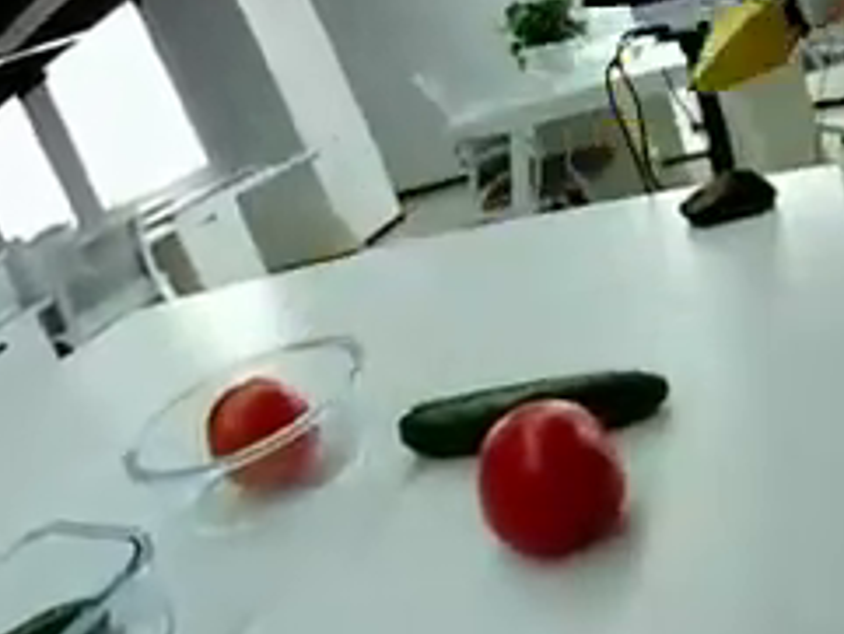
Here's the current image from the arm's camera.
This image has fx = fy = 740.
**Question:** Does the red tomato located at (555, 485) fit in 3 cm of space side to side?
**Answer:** no

